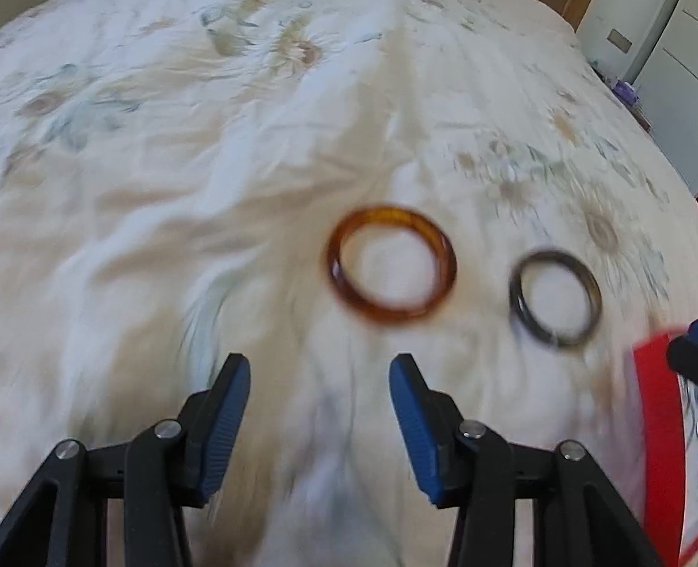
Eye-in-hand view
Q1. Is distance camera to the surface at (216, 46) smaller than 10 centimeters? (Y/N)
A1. N

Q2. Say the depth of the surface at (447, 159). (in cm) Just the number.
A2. 26.5

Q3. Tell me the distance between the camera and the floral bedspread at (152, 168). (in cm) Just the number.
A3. 17.9

